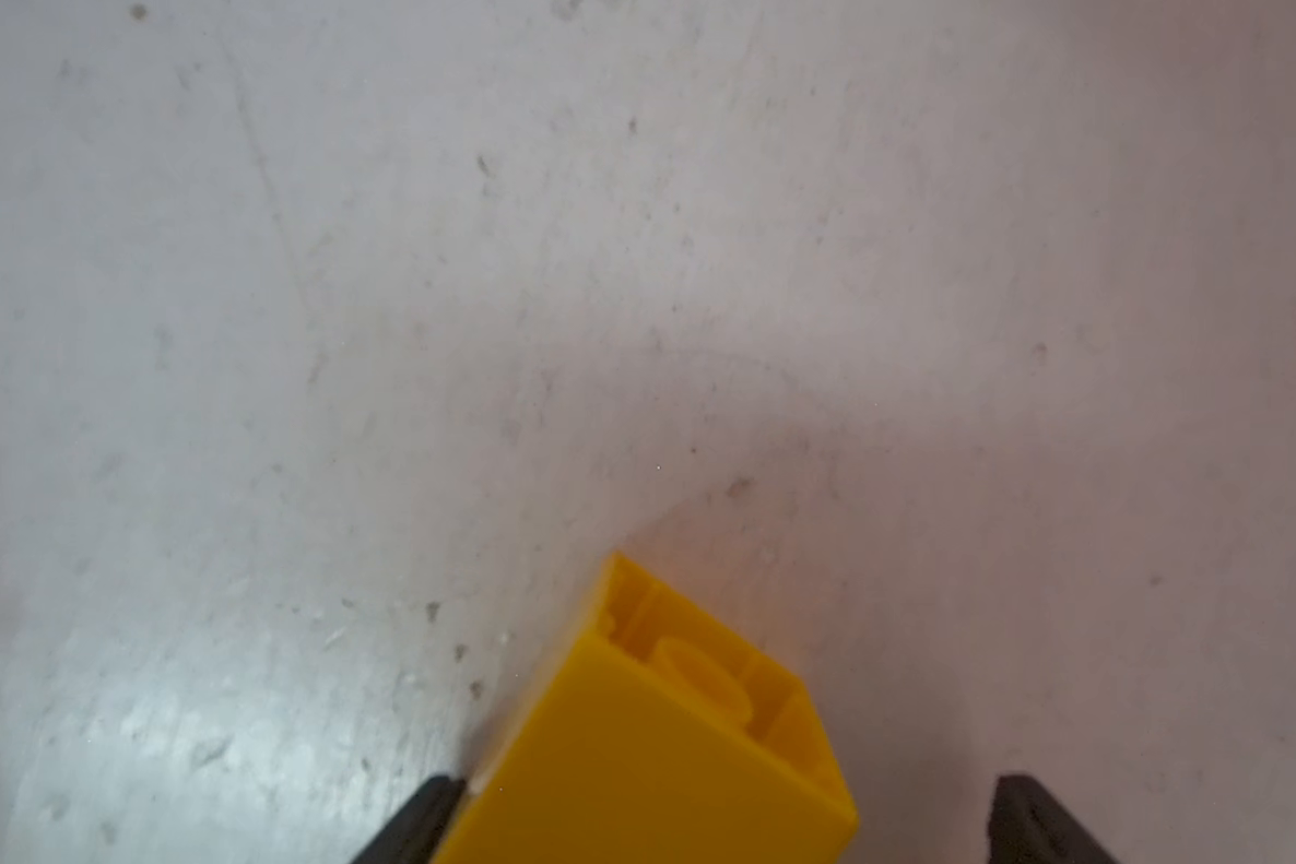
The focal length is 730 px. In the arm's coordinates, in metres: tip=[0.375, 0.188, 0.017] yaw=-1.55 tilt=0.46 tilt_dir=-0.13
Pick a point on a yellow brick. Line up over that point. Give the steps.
Yellow brick: pixel (644, 803)
Going straight down, the gripper lands at: (728, 819)
Error right in the picture ≈ -0.010 m
Error up in the picture ≈ 0.015 m
Picture right, in the arm's axes = (cos(yaw), sin(yaw)) = (cos(-1.55), sin(-1.55)) = (0.021, -1.000)
Picture up, in the arm's axes = (-sin(yaw), cos(yaw)) = (1.000, 0.021)
Move = error right × picture right + error up × picture up = -0.010 × (0.021, -1.000) + 0.015 × (1.000, 0.021) = (0.015, 0.010) m
Target = tip + move = (0.375, 0.188) + (0.015, 0.010) = (0.390, 0.198) m
Length of the move = √(0.015² + 0.010²) = 0.018 m
Lined up already (within 0.02 m)? 0.018 < 0.02, so yes
